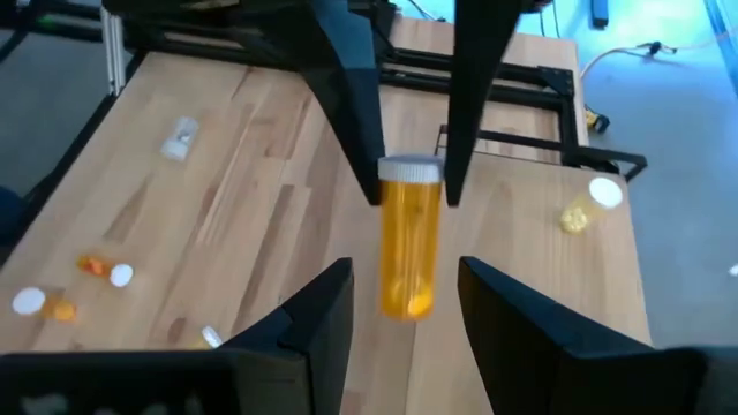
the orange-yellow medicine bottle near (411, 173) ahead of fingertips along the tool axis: 1.4 inches.
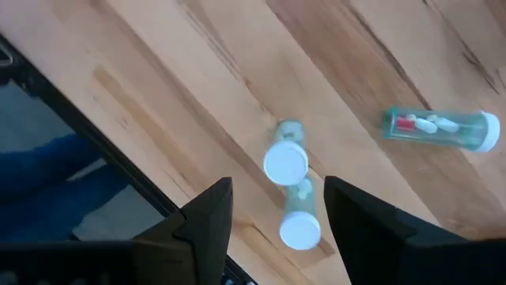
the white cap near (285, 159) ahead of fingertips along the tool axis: 1.6 inches.
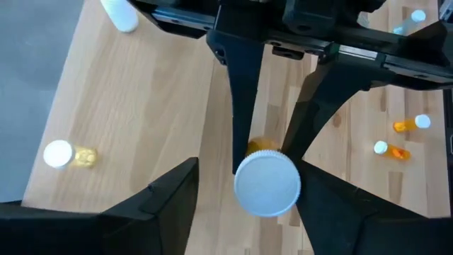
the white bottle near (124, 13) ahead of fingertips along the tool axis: 8.8 inches.
